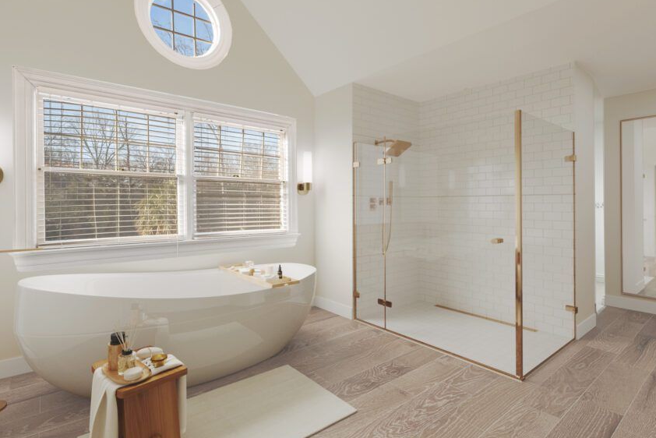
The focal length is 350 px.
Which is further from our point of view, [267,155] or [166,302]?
[267,155]

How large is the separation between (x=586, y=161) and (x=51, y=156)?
474cm

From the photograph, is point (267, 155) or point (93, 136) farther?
point (267, 155)

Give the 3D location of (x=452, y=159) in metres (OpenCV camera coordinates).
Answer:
(1.16, -0.56, 3.22)

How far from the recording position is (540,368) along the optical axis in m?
2.68

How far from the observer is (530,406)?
217 cm

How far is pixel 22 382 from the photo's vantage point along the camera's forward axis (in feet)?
8.48

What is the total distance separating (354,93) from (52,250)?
305cm

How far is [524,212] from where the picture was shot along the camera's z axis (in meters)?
2.97

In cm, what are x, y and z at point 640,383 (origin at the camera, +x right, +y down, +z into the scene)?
(219, 114, 242)

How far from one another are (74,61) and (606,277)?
19.7 ft

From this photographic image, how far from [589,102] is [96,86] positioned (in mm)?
4590

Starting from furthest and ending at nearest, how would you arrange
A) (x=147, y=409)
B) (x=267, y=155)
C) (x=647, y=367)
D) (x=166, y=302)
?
(x=267, y=155), (x=647, y=367), (x=166, y=302), (x=147, y=409)

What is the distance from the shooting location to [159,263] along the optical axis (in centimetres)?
324

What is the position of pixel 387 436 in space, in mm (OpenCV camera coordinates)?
(327, 1177, 1929)

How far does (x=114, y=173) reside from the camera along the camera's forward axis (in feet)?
9.94

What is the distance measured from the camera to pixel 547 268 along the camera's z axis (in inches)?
125

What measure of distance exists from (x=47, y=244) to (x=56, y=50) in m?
1.49

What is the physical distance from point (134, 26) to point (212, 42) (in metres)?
0.73

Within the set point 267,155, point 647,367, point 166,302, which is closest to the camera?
point 166,302

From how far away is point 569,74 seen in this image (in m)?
3.15

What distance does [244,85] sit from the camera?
367 cm

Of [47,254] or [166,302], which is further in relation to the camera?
[47,254]
